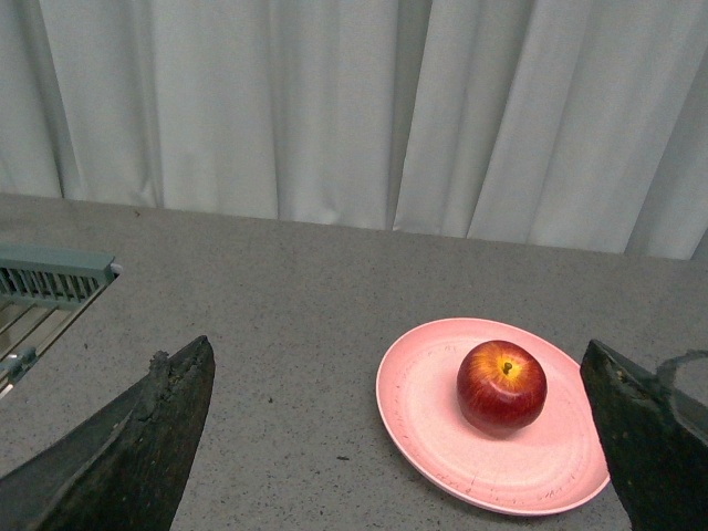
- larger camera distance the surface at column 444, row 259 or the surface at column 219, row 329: surface at column 444, row 259
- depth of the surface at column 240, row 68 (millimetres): 638
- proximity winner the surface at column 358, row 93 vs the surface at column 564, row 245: surface at column 358, row 93
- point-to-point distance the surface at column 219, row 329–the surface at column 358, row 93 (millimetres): 384
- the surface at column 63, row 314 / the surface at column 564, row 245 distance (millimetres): 791
